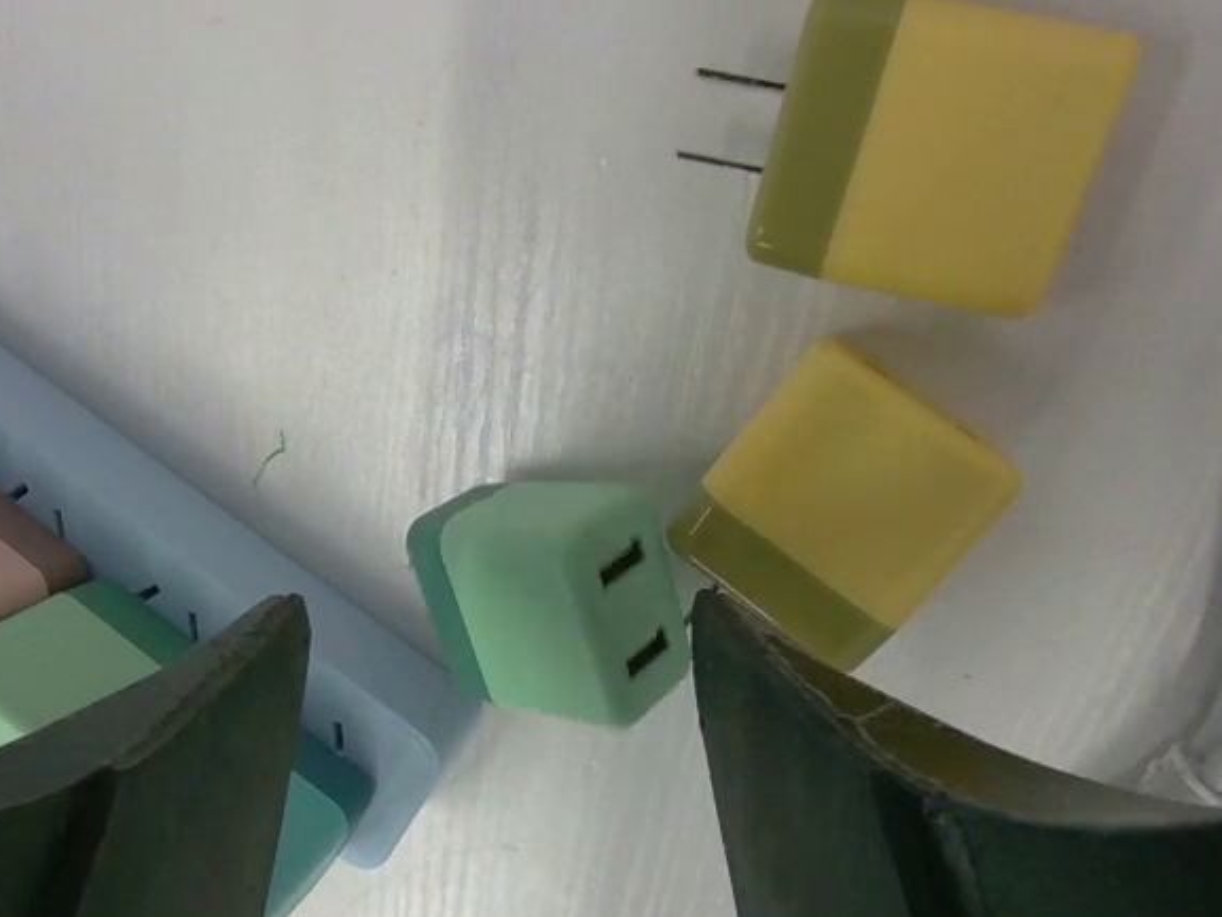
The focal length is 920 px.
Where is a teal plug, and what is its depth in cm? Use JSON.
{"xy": [538, 555], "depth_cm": 15.8}
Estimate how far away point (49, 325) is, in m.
0.23
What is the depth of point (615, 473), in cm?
18.8
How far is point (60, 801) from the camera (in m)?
0.07
